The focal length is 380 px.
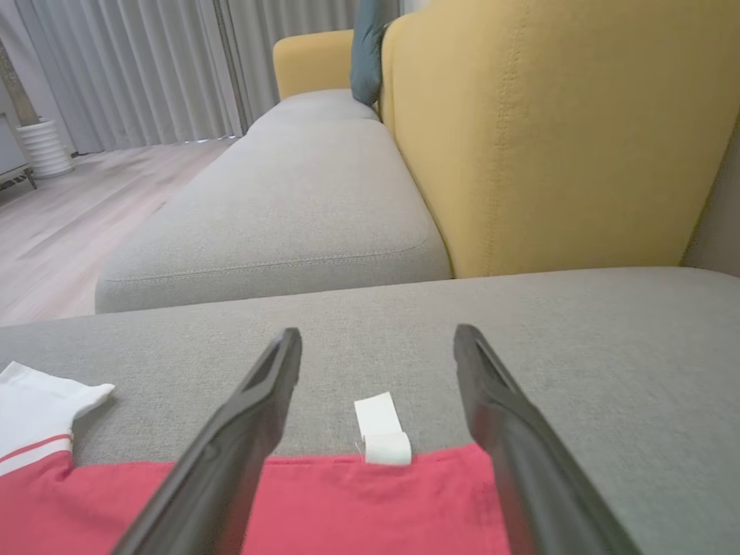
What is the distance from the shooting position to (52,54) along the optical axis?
311.4cm

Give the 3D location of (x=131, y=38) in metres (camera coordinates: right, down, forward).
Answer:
(-1.896, -1.897, 3.107)

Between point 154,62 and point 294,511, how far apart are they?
393.9 cm

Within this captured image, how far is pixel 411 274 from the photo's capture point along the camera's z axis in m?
0.570

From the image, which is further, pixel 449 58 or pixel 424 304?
pixel 449 58

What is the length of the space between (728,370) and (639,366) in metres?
0.063

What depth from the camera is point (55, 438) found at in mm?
232

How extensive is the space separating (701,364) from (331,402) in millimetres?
268

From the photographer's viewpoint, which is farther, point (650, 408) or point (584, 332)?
point (584, 332)

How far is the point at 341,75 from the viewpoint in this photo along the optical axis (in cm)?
251.4

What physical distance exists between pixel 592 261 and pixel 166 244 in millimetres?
621

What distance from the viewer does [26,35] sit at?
298.8 centimetres

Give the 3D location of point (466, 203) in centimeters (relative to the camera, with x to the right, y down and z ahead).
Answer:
(13.2, -10.1, 52.8)

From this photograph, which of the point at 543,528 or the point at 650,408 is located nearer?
the point at 543,528

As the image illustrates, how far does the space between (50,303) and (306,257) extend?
1138 millimetres

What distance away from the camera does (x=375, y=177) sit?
802 millimetres

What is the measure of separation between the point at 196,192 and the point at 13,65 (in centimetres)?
323.8

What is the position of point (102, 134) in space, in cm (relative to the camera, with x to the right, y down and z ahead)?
(-236.3, -126.4, 342.5)

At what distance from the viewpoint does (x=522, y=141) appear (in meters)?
0.436

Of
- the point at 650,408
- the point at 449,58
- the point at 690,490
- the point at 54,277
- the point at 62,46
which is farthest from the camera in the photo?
the point at 62,46

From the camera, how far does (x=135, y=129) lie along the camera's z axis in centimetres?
342.3

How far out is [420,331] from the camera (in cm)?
32.0

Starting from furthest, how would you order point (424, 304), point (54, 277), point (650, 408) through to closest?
point (54, 277)
point (424, 304)
point (650, 408)
